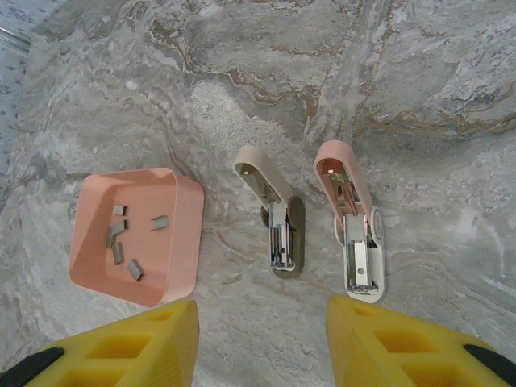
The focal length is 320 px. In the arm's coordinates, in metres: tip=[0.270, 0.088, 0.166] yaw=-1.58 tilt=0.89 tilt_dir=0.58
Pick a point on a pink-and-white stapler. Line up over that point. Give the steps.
Pink-and-white stapler: at (351, 226)
Where the gripper would land: (385, 290)
Error right in the image ≈ -0.013 m
Error up in the image ≈ 0.043 m
Image right, in the arm's axes = (cos(yaw), sin(yaw)) = (cos(-1.58), sin(-1.58)) = (-0.009, -1.000)
Image up, in the arm's axes = (-sin(yaw), cos(yaw)) = (1.000, -0.009)
Move = error right × image right + error up × image up = -0.013 × (-0.009, -1.000) + 0.043 × (1.000, -0.009) = (0.043, 0.013) m
Goal = tip + move = (0.270, 0.088) + (0.043, 0.013) = (0.313, 0.101) m
Distance to move = √(0.043² + 0.013²) = 0.045 m
Already lined up (within 0.02 m)? 0.045 ≥ 0.02, so no
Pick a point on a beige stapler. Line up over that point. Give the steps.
Beige stapler: at (274, 219)
Where the gripper would land: (385, 290)
Error right in the image ≈ -0.075 m
Error up in the image ≈ 0.054 m
Image right, in the arm's axes = (cos(yaw), sin(yaw)) = (cos(-1.58), sin(-1.58)) = (-0.009, -1.000)
Image up, in the arm's axes = (-sin(yaw), cos(yaw)) = (1.000, -0.009)
Move = error right × image right + error up × image up = -0.075 × (-0.009, -1.000) + 0.054 × (1.000, -0.009) = (0.055, 0.075) m
Goal = tip + move = (0.270, 0.088) + (0.055, 0.075) = (0.325, 0.163) m
Distance to move = √(0.055² + 0.075²) = 0.093 m
Already lined up (within 0.02 m)? 0.093 ≥ 0.02, so no
